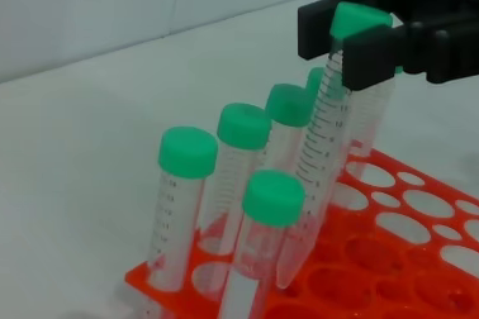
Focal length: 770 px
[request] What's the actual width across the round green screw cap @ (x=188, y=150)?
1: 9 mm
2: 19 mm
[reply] 2
